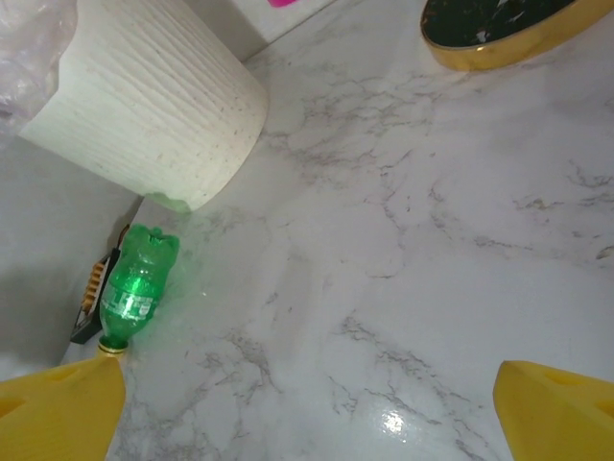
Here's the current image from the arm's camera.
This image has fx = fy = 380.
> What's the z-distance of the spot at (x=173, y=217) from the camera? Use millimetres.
about 548 millimetres
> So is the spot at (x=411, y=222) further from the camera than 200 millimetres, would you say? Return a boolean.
true
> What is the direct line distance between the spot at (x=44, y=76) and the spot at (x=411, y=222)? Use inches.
about 13.4 inches
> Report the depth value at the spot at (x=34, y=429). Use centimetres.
about 6.6 centimetres
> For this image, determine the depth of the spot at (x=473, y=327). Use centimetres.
about 19.1 centimetres
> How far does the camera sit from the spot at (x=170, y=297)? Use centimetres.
about 43.6 centimetres
